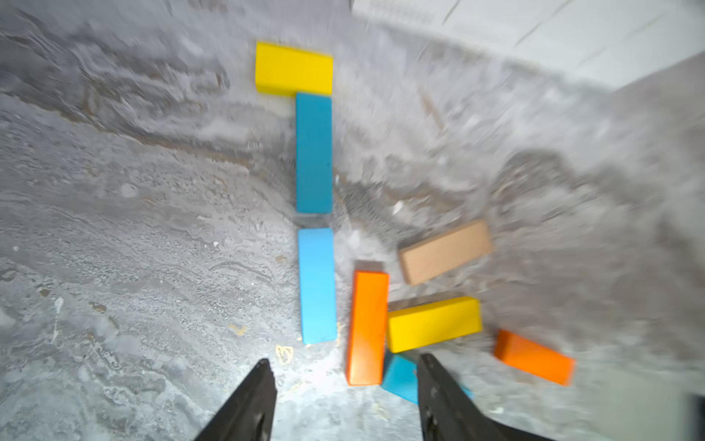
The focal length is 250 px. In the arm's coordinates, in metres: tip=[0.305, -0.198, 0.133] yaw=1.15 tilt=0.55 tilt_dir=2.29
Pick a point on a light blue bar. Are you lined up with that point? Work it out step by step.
Light blue bar: pixel (318, 284)
Going straight down, the gripper lands at: (314, 297)
Offset right in the picture ≈ 0.003 m
Offset up in the picture ≈ 0.010 m
Picture right, in the arm's axes = (cos(yaw), sin(yaw)) = (cos(1.15), sin(1.15)) = (0.408, 0.913)
Picture up, in the arm's axes = (-sin(yaw), cos(yaw)) = (-0.913, 0.408)
Move = offset right × picture right + offset up × picture up = 0.003 × (0.408, 0.913) + 0.010 × (-0.913, 0.408) = (-0.008, 0.007) m
New position = tip + move = (0.305, -0.198) + (-0.008, 0.007) = (0.297, -0.191) m
Length of the move = √((-0.008)² + 0.007²) = 0.011 m
Lined up (within 0.02 m)? 0.011 < 0.02, so yes
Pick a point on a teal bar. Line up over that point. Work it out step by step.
Teal bar: pixel (314, 153)
Going straight down, the gripper lands at: (314, 297)
Offset right in the picture ≈ -0.001 m
Offset up in the picture ≈ 0.107 m
Picture right, in the arm's axes = (cos(yaw), sin(yaw)) = (cos(1.15), sin(1.15)) = (0.408, 0.913)
Picture up, in the arm's axes = (-sin(yaw), cos(yaw)) = (-0.913, 0.408)
Move = offset right × picture right + offset up × picture up = -0.001 × (0.408, 0.913) + 0.107 × (-0.913, 0.408) = (-0.098, 0.043) m
New position = tip + move = (0.305, -0.198) + (-0.098, 0.043) = (0.207, -0.155) m
Length of the move = √((-0.098)² + 0.043²) = 0.107 m
Already lined up (within 0.02 m)? 0.107 ≥ 0.02, so no
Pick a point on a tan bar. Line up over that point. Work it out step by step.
Tan bar: pixel (443, 251)
Going straight down, the gripper lands at: (314, 297)
Offset right in the picture ≈ 0.115 m
Offset up in the picture ≈ 0.031 m
Picture right, in the arm's axes = (cos(yaw), sin(yaw)) = (cos(1.15), sin(1.15)) = (0.408, 0.913)
Picture up, in the arm's axes = (-sin(yaw), cos(yaw)) = (-0.913, 0.408)
Move = offset right × picture right + offset up × picture up = 0.115 × (0.408, 0.913) + 0.031 × (-0.913, 0.408) = (0.019, 0.118) m
New position = tip + move = (0.305, -0.198) + (0.019, 0.118) = (0.324, -0.080) m
Length of the move = √(0.019² + 0.118²) = 0.120 m
Already lined up (within 0.02 m)? 0.120 ≥ 0.02, so no
